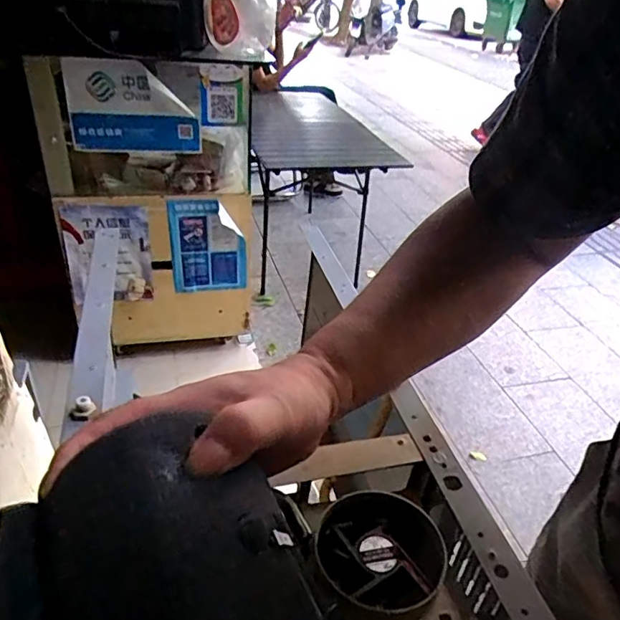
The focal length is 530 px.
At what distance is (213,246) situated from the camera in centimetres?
145.7

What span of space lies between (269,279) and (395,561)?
1925 millimetres

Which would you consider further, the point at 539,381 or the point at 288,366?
the point at 539,381

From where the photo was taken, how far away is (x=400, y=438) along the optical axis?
448 millimetres

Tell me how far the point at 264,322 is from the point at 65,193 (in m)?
0.917

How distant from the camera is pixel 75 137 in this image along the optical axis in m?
1.256

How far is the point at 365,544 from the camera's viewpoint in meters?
0.383

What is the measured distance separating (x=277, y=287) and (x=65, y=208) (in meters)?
1.069

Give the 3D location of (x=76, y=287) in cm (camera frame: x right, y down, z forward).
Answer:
(-63.1, -6.1, 144.8)

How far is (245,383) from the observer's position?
0.309 meters

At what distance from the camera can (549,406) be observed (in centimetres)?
177.4

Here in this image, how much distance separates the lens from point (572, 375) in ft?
6.360

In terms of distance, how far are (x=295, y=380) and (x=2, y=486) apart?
69.6 cm

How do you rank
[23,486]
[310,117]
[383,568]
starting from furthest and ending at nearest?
[310,117] → [23,486] → [383,568]

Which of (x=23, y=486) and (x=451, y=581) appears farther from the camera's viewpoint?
(x=23, y=486)

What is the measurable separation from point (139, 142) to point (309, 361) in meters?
1.139

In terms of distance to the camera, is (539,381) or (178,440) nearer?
(178,440)

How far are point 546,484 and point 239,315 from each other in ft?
3.340

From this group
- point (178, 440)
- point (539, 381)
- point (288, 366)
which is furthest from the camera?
point (539, 381)

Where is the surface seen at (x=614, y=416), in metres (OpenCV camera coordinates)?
(1.013, 0.352, 1.742)

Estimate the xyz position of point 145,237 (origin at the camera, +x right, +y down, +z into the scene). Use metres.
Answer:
(-0.434, -0.191, 1.406)

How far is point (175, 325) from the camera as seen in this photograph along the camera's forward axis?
1575 mm

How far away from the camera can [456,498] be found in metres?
0.404
